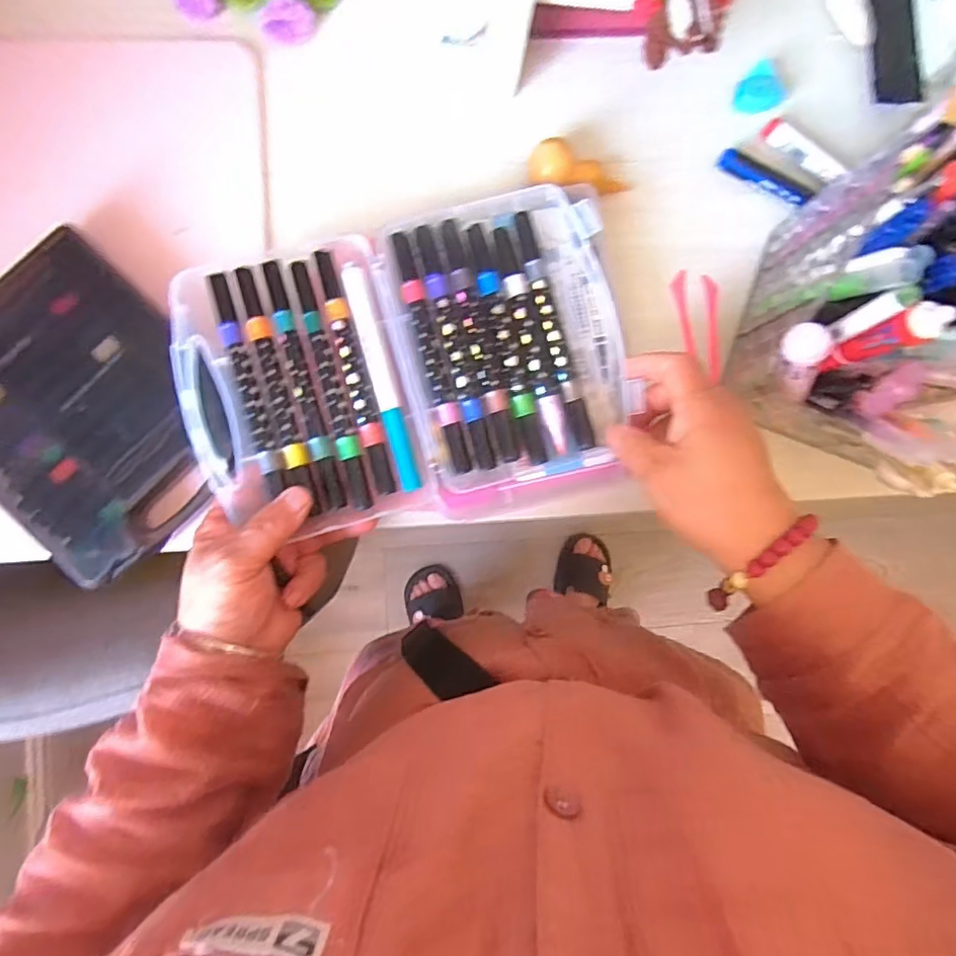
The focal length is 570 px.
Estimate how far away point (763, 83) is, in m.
0.379
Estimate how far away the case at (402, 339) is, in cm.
34.1
